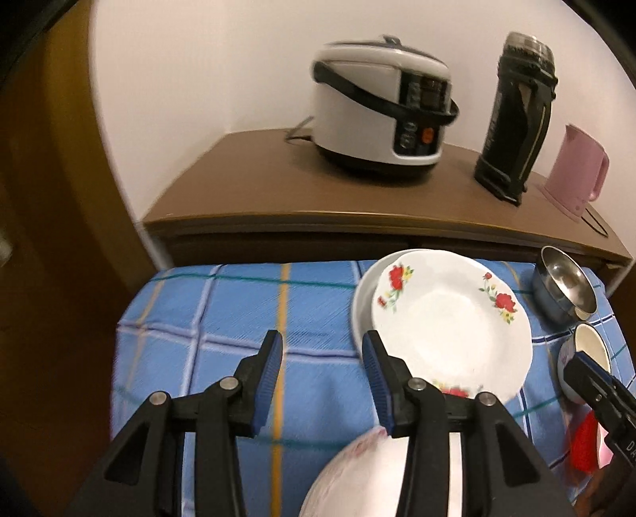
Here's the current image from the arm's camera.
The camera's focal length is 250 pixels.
Q1. The spot at pixel 270,66 from the plates seen at 449,322, distance in inches? Use a full sentence.
A1. The distance from the spot at pixel 270,66 to the plates seen at 449,322 is 24.5 in.

Q2. How far back from the lens is the plates seen at 449,322 in inches? Use a full sentence.
A2. The plates seen at 449,322 lies at roughly 8.6 in from the camera.

Q3. The spot at pixel 277,435 is how far from the camera in inches? Use a full sentence.
A3. From the lens, the spot at pixel 277,435 is about 6.0 in away.

Q4. Distance of the spot at pixel 214,281 from the lens in inches? Use a full sentence.
A4. Relative to the camera, the spot at pixel 214,281 sits at a depth of 9.7 in.

Q5. How far away does the spot at pixel 292,419 sit from the point where this was shot in inches? Use a full sentence.
A5. The distance from the camera to the spot at pixel 292,419 is 6.4 in.

Q6. The spot at pixel 217,81 closer than 7.8 in to the lens?
A6. No.

Q7. What's the range from the camera to the spot at pixel 243,284 in inches? Use a full sentence.
A7. Along the camera's viewing axis, the spot at pixel 243,284 is 9.7 in out.

